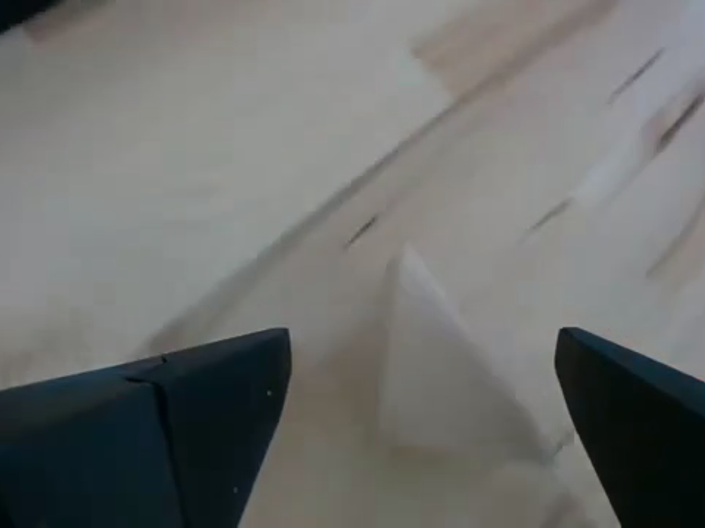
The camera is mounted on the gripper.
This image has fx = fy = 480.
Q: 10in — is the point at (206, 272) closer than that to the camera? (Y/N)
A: Y
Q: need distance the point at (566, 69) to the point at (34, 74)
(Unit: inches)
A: 6.3in
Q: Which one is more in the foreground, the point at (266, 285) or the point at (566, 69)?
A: the point at (266, 285)
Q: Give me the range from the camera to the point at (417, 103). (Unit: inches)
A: 5.7in
